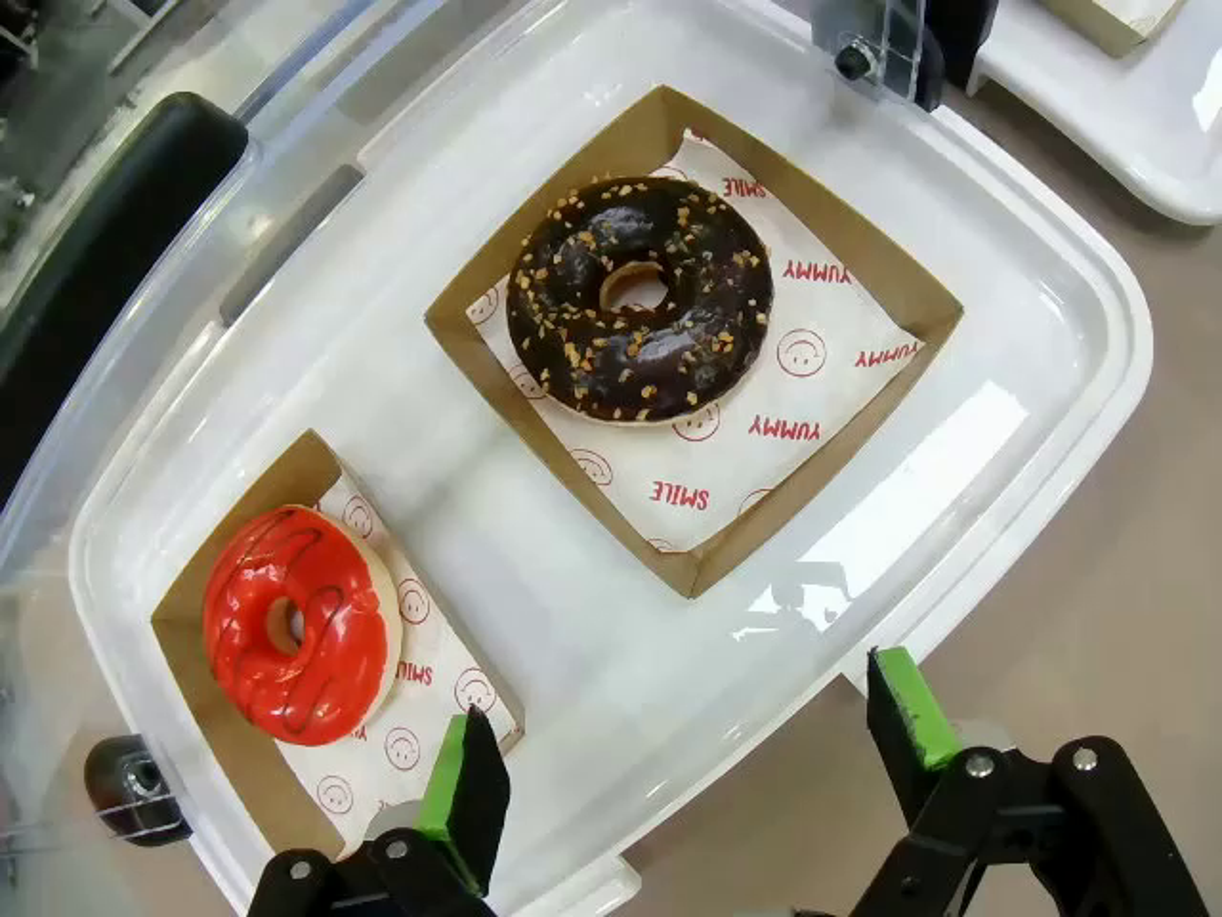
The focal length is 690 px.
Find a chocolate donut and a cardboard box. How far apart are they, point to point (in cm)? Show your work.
Chocolate donut: at (631, 363), depth ≈ 21.9 cm
Cardboard box: at (642, 138), depth ≈ 24.4 cm
Difference in the image plane ≈ 9.3 cm
Depth difference = 24.4 − 21.9 = 2.5 cm
Distance = √(difference in the image plane² + depth difference²) = √(9.3² + 2.5²) = 9.6 cm
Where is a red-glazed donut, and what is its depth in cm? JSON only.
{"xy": [312, 696], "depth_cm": 23.6}
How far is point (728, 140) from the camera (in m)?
0.24
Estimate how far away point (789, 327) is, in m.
0.24
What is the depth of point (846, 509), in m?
0.23
